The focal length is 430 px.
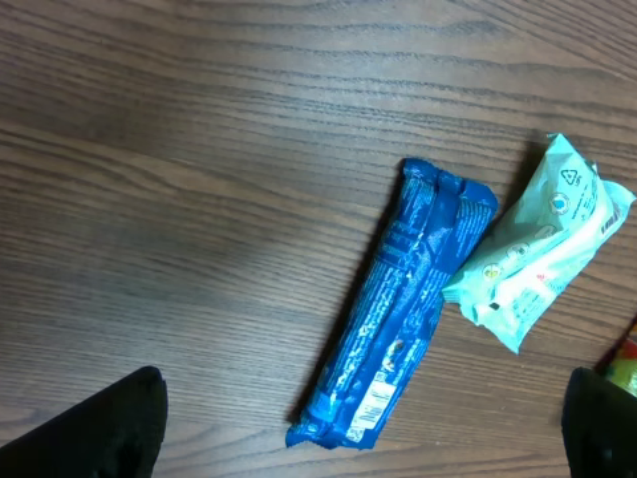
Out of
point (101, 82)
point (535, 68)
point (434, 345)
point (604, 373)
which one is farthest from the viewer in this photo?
point (604, 373)

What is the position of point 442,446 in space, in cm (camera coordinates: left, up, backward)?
(-9.5, -15.9, -32.1)

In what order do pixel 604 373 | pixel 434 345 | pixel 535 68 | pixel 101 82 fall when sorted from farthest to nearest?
pixel 604 373
pixel 434 345
pixel 535 68
pixel 101 82

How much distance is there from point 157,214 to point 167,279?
3.8 centimetres

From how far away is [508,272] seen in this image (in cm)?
24.6

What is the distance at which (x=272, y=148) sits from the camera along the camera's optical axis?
0.24 m

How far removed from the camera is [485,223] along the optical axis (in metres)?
0.24

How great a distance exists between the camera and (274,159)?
24.0cm

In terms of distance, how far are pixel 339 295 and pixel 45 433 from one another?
0.680 feet

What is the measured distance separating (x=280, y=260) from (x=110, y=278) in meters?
0.09

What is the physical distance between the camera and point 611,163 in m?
0.27

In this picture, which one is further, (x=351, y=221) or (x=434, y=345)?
(x=434, y=345)

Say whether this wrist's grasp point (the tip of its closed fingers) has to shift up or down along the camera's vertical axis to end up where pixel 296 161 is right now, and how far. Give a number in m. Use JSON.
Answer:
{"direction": "up", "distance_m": 0.077}

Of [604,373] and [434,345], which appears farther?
[604,373]

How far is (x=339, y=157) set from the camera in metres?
0.24

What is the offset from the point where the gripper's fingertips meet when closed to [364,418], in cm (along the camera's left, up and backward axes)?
(-2.1, -8.0, -17.7)

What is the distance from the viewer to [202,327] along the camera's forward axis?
10.40 inches

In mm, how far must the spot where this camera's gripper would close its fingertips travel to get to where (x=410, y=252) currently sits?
153

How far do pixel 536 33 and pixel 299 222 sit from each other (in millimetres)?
175

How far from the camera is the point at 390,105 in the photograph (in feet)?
0.78

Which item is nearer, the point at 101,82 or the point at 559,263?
the point at 101,82

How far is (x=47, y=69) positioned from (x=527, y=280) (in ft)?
0.91

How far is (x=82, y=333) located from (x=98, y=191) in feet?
0.28

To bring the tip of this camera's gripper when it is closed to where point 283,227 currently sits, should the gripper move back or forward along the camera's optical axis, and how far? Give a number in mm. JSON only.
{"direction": "forward", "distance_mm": 157}

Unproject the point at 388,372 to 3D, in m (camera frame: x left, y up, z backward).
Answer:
(-0.043, -0.082, -0.262)

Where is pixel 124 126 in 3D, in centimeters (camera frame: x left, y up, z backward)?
(9.7, 5.6, -22.6)

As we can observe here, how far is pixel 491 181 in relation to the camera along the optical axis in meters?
0.26
